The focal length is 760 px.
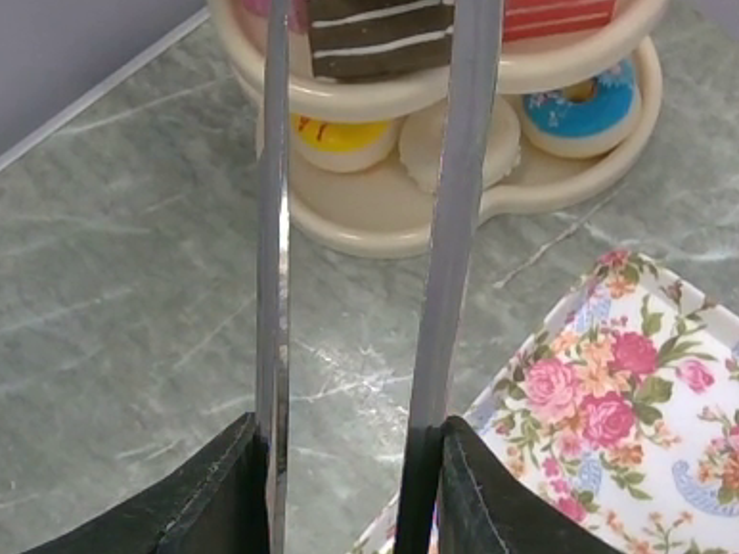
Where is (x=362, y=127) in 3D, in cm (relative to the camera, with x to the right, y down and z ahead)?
(-0.4, -8.7, 45.1)

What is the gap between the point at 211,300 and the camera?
17.94 inches

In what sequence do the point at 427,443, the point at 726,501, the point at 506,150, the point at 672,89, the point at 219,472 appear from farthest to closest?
the point at 672,89, the point at 506,150, the point at 726,501, the point at 427,443, the point at 219,472

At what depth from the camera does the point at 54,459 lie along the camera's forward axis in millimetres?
430

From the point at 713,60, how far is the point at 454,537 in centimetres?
45.9

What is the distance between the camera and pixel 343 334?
0.437 metres

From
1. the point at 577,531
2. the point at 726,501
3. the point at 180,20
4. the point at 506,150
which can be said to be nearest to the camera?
the point at 577,531

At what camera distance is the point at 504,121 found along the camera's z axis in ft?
1.457

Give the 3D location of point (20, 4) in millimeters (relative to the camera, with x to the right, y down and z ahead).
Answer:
(-221, -171, 490)

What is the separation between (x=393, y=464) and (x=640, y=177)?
22.5 centimetres

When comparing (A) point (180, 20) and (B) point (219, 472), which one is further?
(A) point (180, 20)

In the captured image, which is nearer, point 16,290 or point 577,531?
point 577,531

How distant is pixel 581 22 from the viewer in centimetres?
33.1

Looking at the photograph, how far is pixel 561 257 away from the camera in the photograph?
43.9 cm

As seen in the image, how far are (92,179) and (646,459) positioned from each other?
38.0 cm

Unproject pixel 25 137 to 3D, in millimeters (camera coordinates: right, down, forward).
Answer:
(-236, -95, 527)

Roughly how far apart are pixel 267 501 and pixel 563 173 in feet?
1.168

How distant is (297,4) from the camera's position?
34.0cm

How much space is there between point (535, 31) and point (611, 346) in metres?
0.176

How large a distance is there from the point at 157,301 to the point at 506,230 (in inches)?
8.43

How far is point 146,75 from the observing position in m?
0.526

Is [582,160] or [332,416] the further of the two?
[582,160]

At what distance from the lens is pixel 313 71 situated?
333 millimetres
